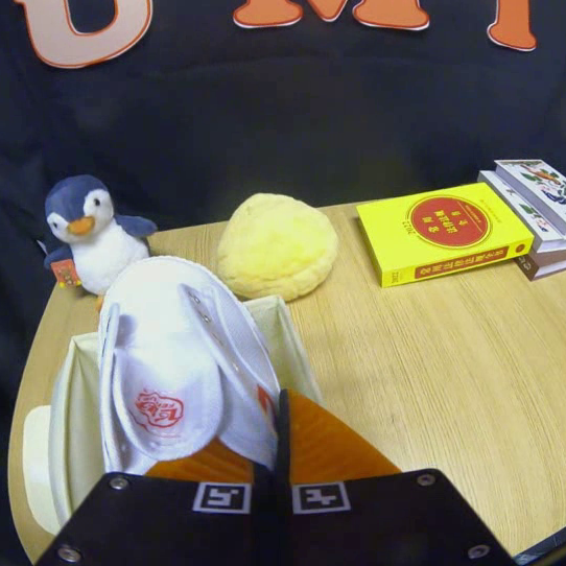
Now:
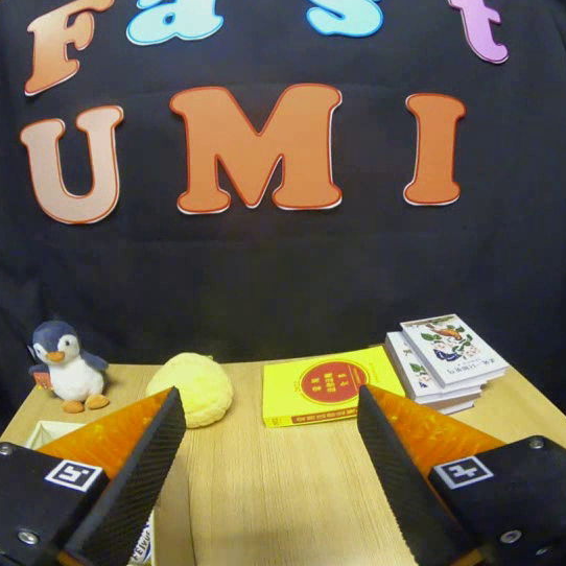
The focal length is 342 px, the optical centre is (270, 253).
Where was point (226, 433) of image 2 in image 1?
[333, 301]
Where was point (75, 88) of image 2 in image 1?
out of view
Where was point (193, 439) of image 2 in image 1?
[294, 314]
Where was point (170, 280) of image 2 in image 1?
[222, 116]
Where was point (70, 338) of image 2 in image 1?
[100, 195]
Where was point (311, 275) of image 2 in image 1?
[396, 107]
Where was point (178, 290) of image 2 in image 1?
[231, 129]
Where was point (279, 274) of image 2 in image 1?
[360, 103]
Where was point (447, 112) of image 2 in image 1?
out of view
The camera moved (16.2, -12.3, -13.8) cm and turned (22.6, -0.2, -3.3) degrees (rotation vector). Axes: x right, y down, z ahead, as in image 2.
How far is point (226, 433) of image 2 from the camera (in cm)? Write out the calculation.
Match in image 1: (333, 301)
Lens distortion: too large to triangulate
Depth by eye ≈ 54.4 cm
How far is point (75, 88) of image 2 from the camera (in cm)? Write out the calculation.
Match in image 1: out of view, so can't triangulate
Depth by eye ≈ 63.1 cm
